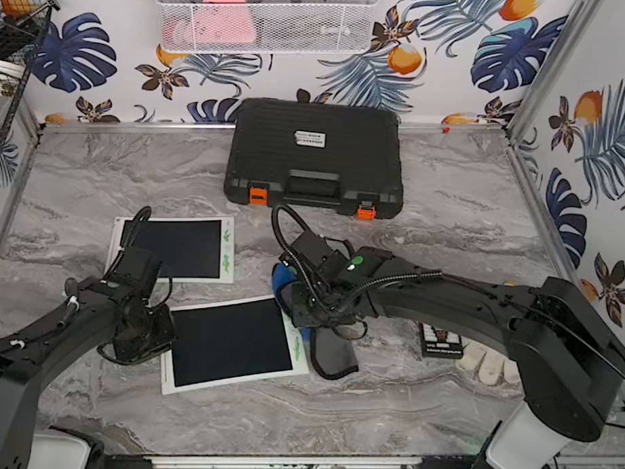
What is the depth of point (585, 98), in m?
1.023
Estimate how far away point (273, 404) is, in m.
0.841
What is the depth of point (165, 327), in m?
0.811
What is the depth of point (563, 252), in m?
1.080
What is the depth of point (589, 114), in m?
1.004
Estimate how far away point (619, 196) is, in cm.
92.3
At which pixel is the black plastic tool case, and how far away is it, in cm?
(299, 153), 110.9 cm
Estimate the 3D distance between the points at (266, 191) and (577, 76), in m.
0.717
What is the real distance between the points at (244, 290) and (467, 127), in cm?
72.9
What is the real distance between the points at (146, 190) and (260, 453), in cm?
58.1
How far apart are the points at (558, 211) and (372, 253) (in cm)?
68.5
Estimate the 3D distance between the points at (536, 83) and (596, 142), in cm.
21.1
